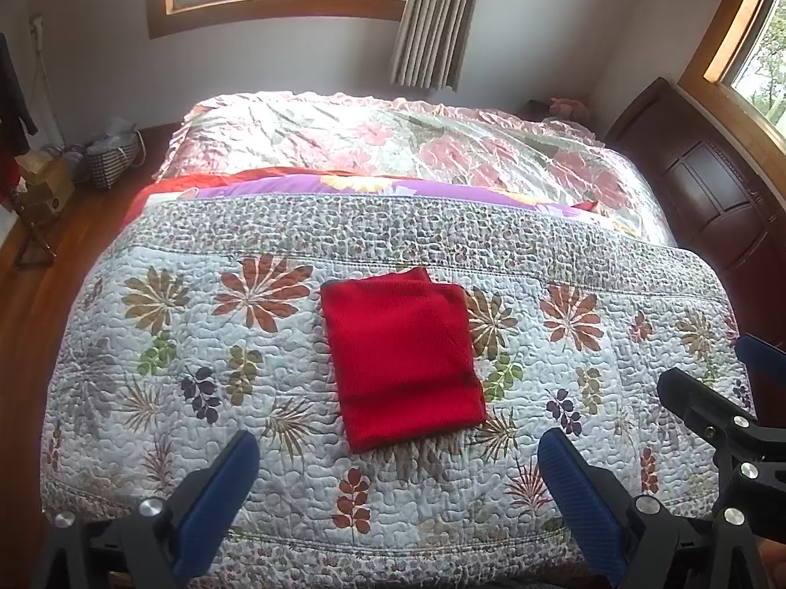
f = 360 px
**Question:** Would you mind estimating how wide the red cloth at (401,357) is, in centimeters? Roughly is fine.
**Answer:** Somewhere near 22 centimeters.

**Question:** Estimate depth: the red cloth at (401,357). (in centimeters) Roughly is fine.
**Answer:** Looks like 54 centimeters.

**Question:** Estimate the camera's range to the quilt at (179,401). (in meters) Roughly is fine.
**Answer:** Close to 0.47 meters.

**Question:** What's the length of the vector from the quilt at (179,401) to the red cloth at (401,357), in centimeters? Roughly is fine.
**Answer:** Close to 36 centimeters.

